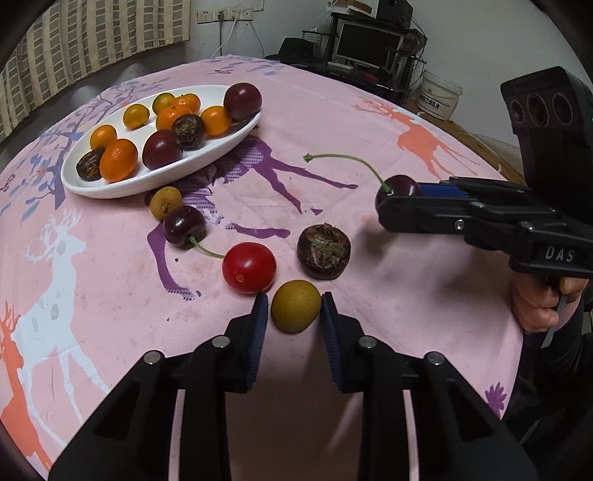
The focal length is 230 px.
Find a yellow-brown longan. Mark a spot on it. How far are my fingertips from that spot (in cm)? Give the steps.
Where the fingertips would meet: at (293, 302), depth ≈ 13.1 cm
Yellow-brown longan: at (295, 306), depth ≈ 11.0 cm
Forward = object depth - fingertip depth = 11.0 - 13.1 = -2.1 cm
Right of the fingertips ≈ 0.1 cm
Down from the fingertips ≈ -0.4 cm
Distance = √(forward² + right² + down²) = √((-2.1)² + 0.1² + (-0.4)²) = 2.1 cm
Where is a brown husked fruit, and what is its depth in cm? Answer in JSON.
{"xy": [323, 251], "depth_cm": 13.3}
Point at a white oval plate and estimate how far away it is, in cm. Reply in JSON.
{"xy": [122, 189], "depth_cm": 13.5}
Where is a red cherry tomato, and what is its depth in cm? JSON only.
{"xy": [249, 267], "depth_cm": 11.4}
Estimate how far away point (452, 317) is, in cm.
12.5
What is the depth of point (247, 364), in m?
0.07
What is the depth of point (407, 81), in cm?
95.6
